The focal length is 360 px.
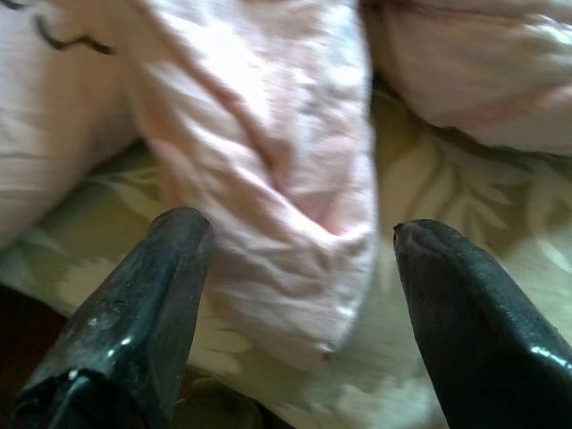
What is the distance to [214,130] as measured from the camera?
0.349ft

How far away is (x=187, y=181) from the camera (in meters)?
0.110

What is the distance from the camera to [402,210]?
0.175 metres

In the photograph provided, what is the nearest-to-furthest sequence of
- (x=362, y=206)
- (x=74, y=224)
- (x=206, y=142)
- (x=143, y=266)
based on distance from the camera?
(x=143, y=266) < (x=206, y=142) < (x=362, y=206) < (x=74, y=224)

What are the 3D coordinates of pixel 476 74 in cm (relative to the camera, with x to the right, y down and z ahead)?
(7.7, -5.5, 14.1)

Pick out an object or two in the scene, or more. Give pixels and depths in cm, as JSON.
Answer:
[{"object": "pink cartoon blanket", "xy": [268, 178], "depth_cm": 11.2}, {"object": "floral sheet", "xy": [465, 188], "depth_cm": 17.9}]

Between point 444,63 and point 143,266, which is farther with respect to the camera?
point 444,63

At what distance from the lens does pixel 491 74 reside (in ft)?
0.457

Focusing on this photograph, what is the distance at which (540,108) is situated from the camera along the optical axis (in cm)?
14.0

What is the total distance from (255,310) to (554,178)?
0.169 m

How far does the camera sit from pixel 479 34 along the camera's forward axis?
0.441ft

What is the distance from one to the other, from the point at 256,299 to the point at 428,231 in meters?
0.062

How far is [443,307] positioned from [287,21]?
10.1cm

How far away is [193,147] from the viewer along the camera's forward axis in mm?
107

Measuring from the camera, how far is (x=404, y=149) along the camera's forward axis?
179 millimetres

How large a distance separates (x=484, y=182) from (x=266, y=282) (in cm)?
13.0

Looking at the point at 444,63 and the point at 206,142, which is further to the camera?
the point at 444,63

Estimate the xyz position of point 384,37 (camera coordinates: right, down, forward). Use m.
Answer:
(0.044, -0.076, 0.153)
